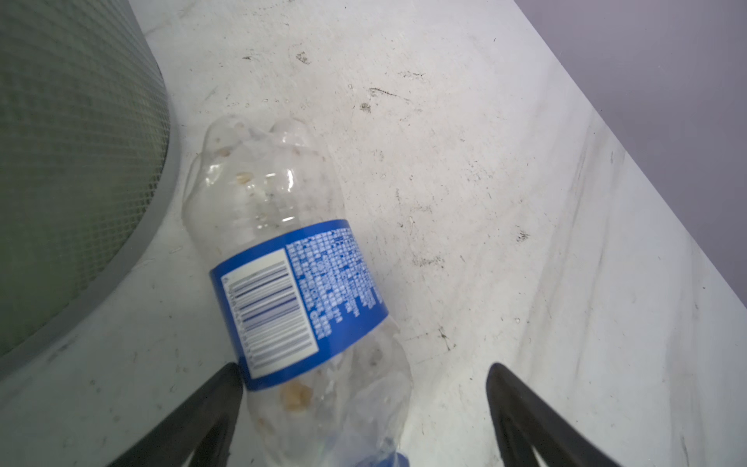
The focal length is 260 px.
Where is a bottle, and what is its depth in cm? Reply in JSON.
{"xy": [312, 328], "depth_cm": 8.4}
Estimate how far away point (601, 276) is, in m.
0.204
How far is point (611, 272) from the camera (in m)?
0.209
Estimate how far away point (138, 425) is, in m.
0.105
